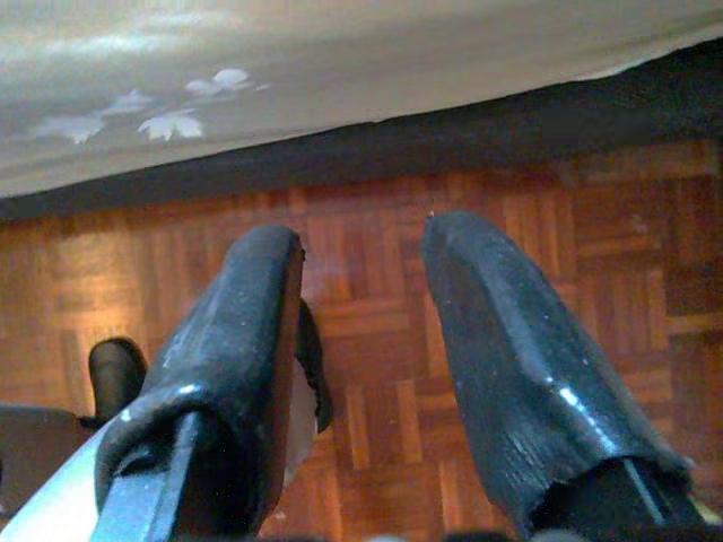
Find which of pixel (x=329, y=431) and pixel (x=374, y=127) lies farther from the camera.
Pixel (x=329, y=431).
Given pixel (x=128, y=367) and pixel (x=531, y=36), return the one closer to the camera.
Pixel (x=531, y=36).
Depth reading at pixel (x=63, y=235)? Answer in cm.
64.0 centimeters.
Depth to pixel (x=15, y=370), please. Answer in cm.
67.1 centimeters.
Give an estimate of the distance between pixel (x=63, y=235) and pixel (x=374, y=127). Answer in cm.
50.8 centimeters.
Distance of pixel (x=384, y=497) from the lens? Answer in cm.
69.3 centimeters.
